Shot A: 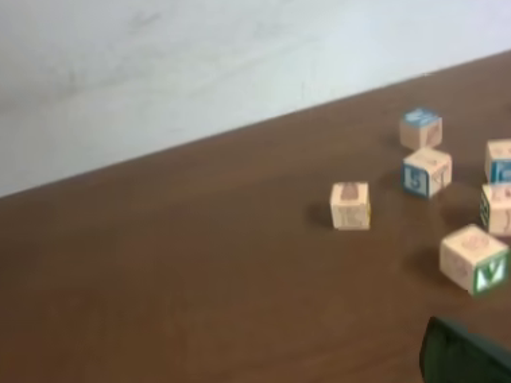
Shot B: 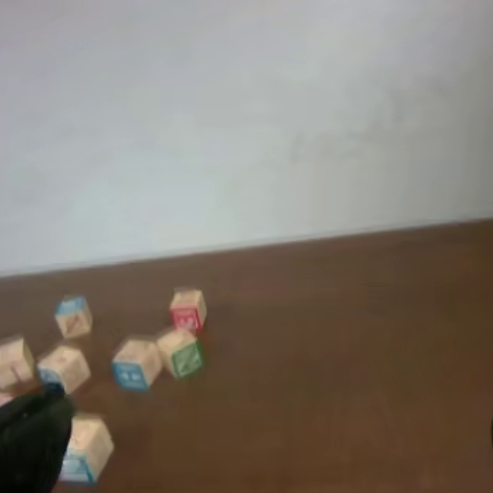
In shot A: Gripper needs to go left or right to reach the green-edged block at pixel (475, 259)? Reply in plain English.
Right, judging by the image.
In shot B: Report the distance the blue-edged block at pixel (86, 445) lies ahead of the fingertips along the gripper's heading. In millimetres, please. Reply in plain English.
158 mm along the approach axis.
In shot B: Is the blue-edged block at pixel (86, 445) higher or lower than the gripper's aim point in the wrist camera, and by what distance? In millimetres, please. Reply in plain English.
Moving 195 mm down aligns it.
